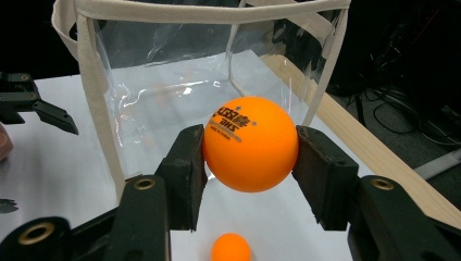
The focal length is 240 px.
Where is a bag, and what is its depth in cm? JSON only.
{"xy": [173, 76], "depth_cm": 44.3}
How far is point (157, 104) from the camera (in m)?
0.39
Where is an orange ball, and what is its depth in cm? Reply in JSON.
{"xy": [250, 137], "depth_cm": 7.0}
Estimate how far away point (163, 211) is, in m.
0.06
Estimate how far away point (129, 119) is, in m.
0.36
